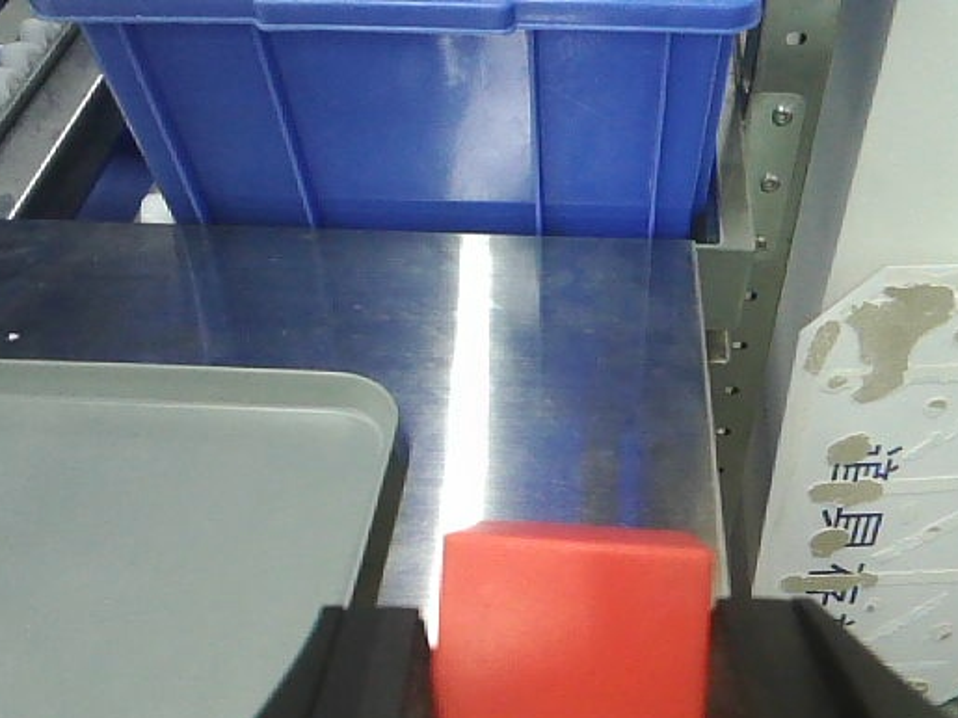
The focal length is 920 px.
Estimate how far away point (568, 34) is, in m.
0.47
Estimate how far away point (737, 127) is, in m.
0.64
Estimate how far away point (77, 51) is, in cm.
70.6
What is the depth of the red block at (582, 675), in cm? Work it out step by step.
True span ~ 3.2 cm
Endpoints: (431, 666), (706, 684)
Span in pixels = sqrt((706 - 431)**2 + (684 - 666)**2) = 276 px
Distance = focal length * true span / span in pixels = 920 * 3.2 / 276 = 10.7 cm
